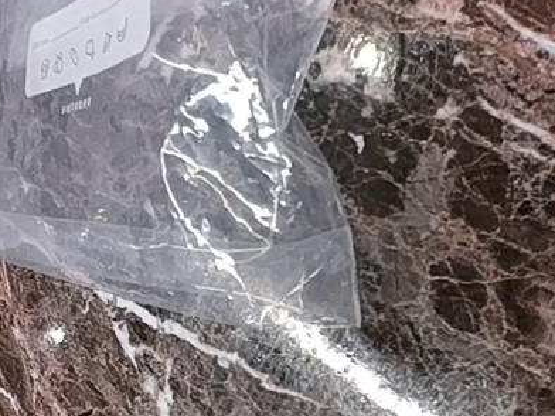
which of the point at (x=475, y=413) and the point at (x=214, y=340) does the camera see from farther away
the point at (x=214, y=340)
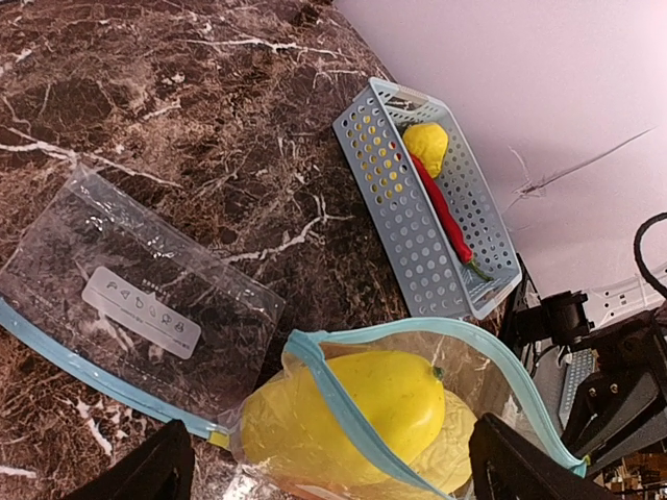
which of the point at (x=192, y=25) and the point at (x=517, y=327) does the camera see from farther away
the point at (x=517, y=327)
